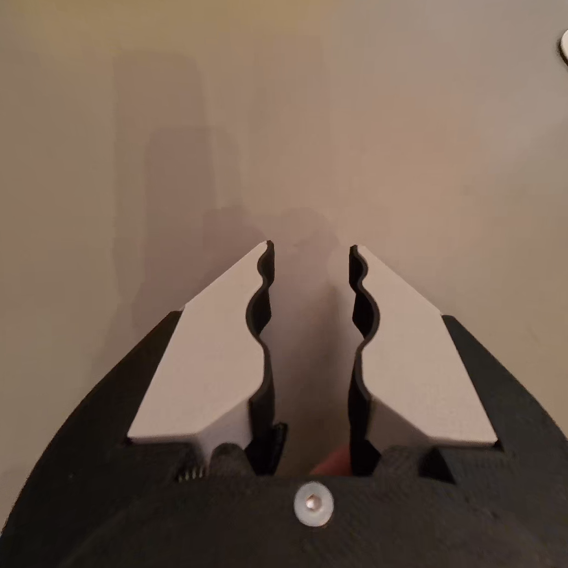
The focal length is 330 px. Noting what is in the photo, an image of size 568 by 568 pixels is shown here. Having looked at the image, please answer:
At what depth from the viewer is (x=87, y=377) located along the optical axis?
0.496 feet

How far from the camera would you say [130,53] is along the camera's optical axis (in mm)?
216

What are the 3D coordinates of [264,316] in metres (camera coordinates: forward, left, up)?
(0.107, 0.006, -0.010)

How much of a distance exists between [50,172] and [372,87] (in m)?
0.20

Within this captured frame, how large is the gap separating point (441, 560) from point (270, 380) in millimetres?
44

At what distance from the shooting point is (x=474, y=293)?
0.17 metres

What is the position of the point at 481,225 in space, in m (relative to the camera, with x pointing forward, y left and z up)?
(0.181, -0.116, 0.035)

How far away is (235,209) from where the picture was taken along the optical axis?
18.1cm

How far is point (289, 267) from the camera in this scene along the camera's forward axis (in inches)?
6.71

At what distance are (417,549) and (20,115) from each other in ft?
0.85

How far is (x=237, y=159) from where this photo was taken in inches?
7.56

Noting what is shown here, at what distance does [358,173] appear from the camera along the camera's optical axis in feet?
0.63

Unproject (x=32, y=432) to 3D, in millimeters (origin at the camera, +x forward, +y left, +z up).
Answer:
(144, 101, -60)

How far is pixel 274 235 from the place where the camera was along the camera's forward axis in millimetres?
177

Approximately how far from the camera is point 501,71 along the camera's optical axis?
224 mm

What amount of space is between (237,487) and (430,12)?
1.096 ft

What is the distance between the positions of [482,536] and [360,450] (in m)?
0.10
